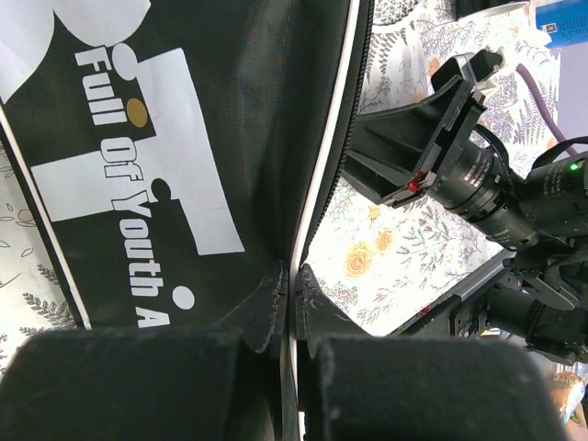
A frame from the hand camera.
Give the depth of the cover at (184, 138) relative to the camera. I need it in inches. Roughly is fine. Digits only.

6

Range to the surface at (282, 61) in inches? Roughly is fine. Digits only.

5

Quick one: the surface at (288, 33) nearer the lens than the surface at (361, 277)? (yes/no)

yes

